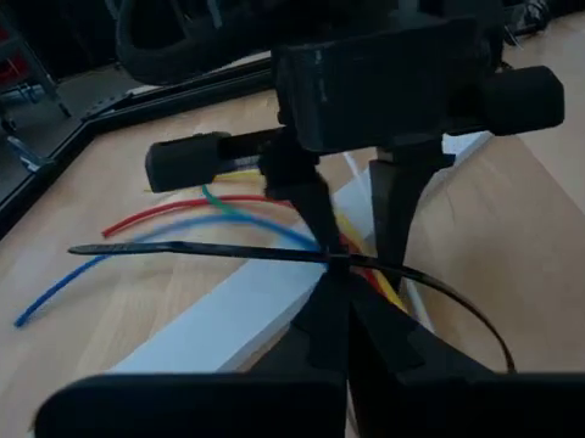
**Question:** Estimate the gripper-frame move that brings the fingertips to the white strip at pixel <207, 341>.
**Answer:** left by 6.6 cm / down by 7.6 cm / forward by 7.9 cm

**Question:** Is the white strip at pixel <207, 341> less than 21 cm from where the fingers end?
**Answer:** yep

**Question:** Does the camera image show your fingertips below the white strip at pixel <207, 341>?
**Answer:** nope

